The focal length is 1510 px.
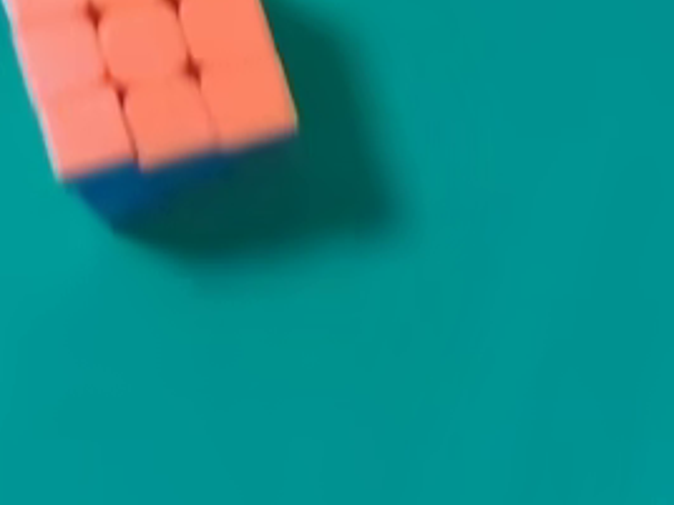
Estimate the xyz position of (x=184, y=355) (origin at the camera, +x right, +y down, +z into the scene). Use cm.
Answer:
(-3.9, 2.6, 38.4)

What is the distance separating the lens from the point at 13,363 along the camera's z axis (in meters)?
0.380

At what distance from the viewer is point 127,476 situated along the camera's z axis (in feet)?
1.243

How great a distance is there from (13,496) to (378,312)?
10.4cm

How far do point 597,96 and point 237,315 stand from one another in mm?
108

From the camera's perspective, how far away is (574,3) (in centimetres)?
40.3

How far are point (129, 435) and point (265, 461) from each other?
3.5cm

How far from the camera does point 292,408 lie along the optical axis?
38.4cm

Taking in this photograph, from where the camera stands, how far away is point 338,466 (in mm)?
383

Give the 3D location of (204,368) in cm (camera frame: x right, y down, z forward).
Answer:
(-3.3, 3.0, 38.4)

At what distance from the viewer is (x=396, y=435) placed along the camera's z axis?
386 mm

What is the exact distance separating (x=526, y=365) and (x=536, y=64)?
0.078m

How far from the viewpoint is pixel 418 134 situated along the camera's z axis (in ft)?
1.298

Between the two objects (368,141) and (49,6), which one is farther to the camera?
(368,141)

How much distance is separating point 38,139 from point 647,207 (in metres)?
0.157

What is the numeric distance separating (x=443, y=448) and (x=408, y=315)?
3.5cm

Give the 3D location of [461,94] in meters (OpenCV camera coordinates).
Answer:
(0.032, -0.041, 0.398)

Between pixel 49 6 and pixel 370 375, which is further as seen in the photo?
pixel 370 375

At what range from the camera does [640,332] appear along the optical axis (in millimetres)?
394

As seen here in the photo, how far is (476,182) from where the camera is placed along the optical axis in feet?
1.297
